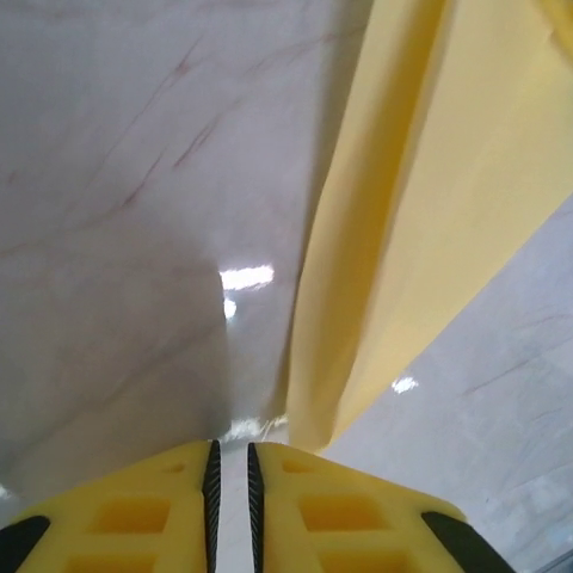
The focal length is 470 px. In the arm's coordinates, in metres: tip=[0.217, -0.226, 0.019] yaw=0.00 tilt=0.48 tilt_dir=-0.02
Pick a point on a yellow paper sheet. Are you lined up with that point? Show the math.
Yellow paper sheet: pixel (470, 131)
Spot straight below the gripper: (223, 450)
Error right in the picture ≈ 0.051 m
Error up in the picture ≈ 0.059 m
Picture right, in the arm's axes = (cos(yaw), sin(yaw)) = (cos(0.00), sin(0.00)) = (1.000, 0.000)
Picture up, in the arm's axes = (-sin(yaw), cos(yaw)) = (0.000, 1.000)
Move = error right × picture right + error up × picture up = 0.051 × (1.000, 0.000) + 0.059 × (0.000, 1.000) = (0.051, 0.059) m
New position = tip + move = (0.217, -0.226) + (0.051, 0.059) = (0.268, -0.167) m
Distance to move = √(0.051² + 0.059²) = 0.078 m
Lined up (within 0.02 m)? 0.078 ≥ 0.02, so no
